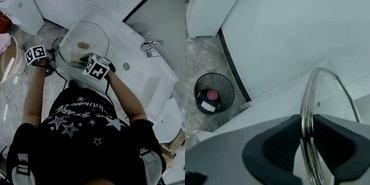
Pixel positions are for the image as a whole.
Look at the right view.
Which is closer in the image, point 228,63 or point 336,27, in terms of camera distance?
point 336,27

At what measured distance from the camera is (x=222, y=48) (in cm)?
95.6

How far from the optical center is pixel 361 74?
352 mm

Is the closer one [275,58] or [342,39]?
[342,39]

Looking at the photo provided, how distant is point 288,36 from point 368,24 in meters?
0.42

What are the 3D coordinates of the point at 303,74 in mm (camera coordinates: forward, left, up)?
(527, -141, 97)

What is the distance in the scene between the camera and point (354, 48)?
12.78 inches

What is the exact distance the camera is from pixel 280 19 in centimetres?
47.4

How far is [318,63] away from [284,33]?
0.26 m

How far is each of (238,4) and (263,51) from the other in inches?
18.72

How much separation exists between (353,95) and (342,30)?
33.3 cm

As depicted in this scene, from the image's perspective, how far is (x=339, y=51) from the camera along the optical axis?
37.0cm

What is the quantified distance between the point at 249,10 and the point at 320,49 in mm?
587

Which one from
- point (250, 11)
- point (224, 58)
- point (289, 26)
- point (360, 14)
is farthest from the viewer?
point (224, 58)

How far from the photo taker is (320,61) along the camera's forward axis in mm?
443

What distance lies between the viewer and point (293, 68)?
1.800 ft

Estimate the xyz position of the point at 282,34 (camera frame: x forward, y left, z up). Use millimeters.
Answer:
(505, -16, 324)

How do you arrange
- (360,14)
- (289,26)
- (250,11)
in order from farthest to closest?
(250,11)
(289,26)
(360,14)

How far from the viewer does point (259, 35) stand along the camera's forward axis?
0.60m

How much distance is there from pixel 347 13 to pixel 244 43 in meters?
0.72

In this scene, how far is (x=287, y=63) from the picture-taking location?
1.828ft

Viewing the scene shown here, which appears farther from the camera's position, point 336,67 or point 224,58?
point 224,58

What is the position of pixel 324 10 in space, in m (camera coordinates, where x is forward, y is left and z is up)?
(0.325, -0.206, 0.381)
